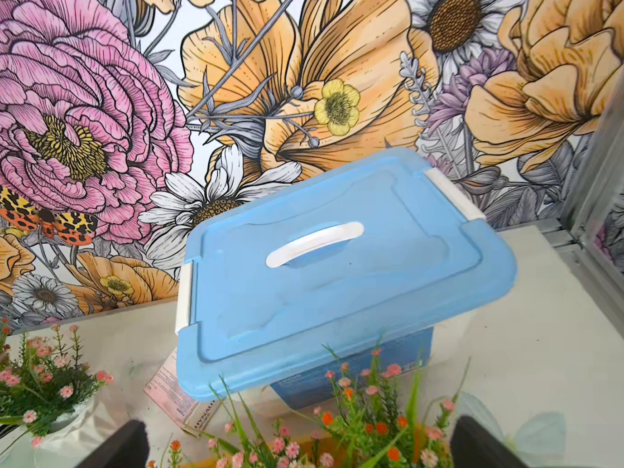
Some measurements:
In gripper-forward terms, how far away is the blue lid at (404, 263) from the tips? 19.1 centimeters
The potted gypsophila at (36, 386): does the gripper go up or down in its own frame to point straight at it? Down
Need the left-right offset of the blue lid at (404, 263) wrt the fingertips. Right 10.0 centimeters
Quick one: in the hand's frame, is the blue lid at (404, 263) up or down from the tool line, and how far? Down 4.4 centimeters
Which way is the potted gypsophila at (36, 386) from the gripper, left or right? Left
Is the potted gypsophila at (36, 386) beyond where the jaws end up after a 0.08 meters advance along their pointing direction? Yes
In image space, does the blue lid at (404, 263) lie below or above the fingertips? Above
